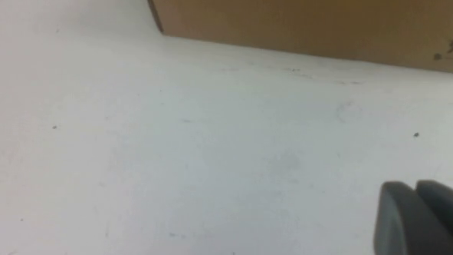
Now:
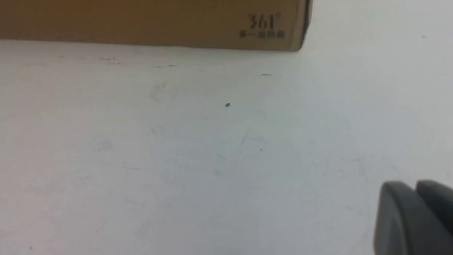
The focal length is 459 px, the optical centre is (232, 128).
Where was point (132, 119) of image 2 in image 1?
[319, 138]
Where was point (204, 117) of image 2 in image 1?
[391, 146]
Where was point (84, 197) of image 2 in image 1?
[277, 212]
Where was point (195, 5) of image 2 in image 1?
[390, 25]
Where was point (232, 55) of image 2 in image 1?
[422, 77]
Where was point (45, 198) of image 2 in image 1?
[243, 207]
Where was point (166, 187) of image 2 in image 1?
[353, 216]
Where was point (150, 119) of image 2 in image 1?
[336, 141]
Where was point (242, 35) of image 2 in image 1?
[436, 58]
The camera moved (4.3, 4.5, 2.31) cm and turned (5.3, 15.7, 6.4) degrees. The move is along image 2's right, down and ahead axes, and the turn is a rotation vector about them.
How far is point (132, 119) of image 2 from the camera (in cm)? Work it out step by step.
In image 1: (319, 138)
Lens distortion: small
Corrected for the turn = (319, 138) rotated by (-5.3, -15.7, -6.4) degrees = (195, 178)
Disparity in x = 195 - 132 = 63 px
Pixels from centre = 195 - 232 = -37 px
Depth = (focal length × move right - pixels from centre × move ahead) / disparity = (459 × 4.3 - (-37) × 2.31) / 63 = (1973.7 - (-85.47)) / 63 = 2059.17 / 63 = 32.7 cm
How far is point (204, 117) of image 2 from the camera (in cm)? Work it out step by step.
In image 1: (391, 146)
Lens distortion: small
Corrected for the turn = (391, 146) rotated by (-5.3, -15.7, -6.4) degrees = (263, 177)
Disparity in y = 177 - 117 = 60 px
Pixels from centre = 177 - 128 = 49 px
Depth = (focal length × move down - pixels from centre × move ahead) / disparity = (459 × 4.5 - 49 × 2.31) / 60 = (2065.5 - 113.19) / 60 = 1952.31 / 60 = 32.5 cm
